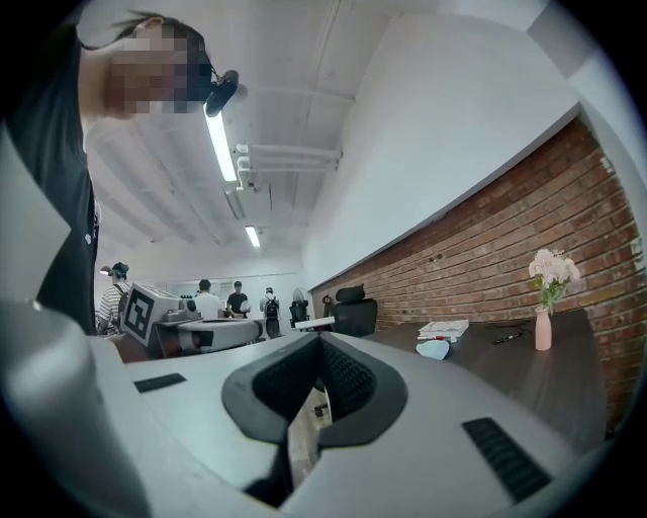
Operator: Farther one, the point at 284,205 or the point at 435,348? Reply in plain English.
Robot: The point at 284,205, it's more distant.
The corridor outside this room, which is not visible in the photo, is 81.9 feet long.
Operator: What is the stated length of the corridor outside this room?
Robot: 81.9 feet.
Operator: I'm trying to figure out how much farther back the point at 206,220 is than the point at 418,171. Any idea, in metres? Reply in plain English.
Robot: Roughly 2.61 m.
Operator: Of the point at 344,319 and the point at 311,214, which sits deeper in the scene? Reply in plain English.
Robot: The point at 311,214 is farther.
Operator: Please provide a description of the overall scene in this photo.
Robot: The photo is a wide-angle view of an indoor workspace with a white ceiling, bright strip lights and a brick wall on the right. A person in dark clothing leans in at the upper left, and several other people are in the background. A dark table on the right holds a vase of pale flowers and a few small items, while pale equipment with black parts fills the foreground.
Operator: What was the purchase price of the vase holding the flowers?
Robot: The photo does not show this.
